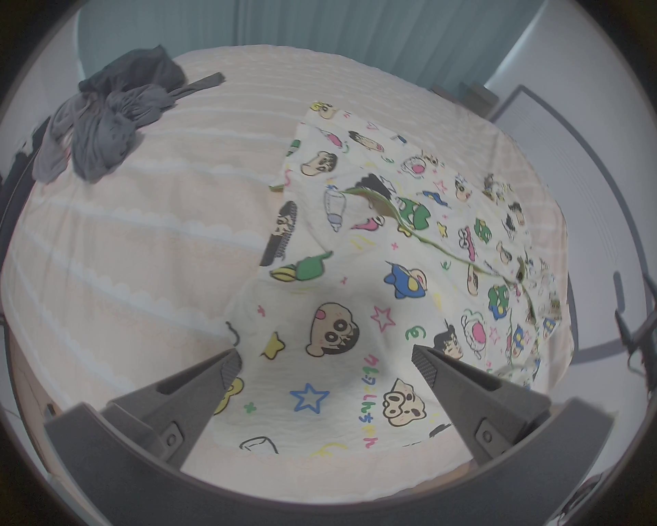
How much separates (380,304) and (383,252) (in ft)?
0.155

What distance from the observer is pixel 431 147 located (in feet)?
0.961

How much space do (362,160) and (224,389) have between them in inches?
9.88

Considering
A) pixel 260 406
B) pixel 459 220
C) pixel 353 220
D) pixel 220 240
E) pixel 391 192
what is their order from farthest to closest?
pixel 459 220 > pixel 391 192 > pixel 353 220 > pixel 220 240 > pixel 260 406

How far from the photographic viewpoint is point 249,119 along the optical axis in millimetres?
195

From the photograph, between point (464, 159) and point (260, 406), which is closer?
point (260, 406)

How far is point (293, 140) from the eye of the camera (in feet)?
0.637

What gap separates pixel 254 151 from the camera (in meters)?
0.173

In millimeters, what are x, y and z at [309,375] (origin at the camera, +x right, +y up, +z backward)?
(-13, -80, -112)

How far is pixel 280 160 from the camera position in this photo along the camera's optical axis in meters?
0.176

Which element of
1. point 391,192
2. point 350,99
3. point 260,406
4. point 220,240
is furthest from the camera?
point 350,99

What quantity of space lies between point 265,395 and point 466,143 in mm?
749

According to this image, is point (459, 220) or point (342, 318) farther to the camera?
point (459, 220)

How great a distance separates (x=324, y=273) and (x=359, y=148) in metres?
0.182

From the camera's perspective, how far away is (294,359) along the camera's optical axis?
0.115 metres

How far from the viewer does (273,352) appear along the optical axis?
114 millimetres

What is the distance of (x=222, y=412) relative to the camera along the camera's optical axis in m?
0.089

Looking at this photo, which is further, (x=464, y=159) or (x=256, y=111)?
(x=464, y=159)

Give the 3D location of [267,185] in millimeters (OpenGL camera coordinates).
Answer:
(-59, 75, -160)

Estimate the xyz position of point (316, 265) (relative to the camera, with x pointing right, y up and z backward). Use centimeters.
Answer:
(-0.9, -0.2, -13.8)

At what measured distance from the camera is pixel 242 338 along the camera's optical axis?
0.112m

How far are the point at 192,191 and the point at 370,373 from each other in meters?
0.225

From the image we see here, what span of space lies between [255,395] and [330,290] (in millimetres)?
96
